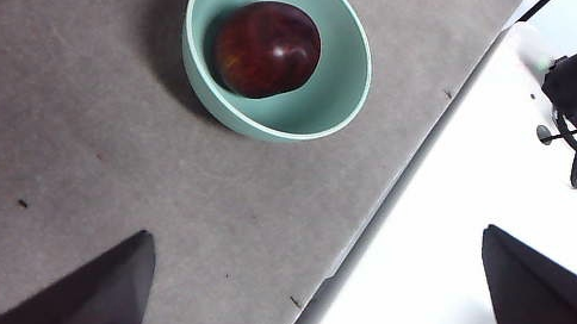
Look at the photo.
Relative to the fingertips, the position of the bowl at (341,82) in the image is higher.
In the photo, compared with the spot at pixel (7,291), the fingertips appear higher.
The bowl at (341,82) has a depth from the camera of 0.36 m.
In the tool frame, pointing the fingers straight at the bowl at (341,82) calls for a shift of 0.01 m right and 0.04 m down.
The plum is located 0.20 m from the end effector's fingertips.
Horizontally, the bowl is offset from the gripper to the right.
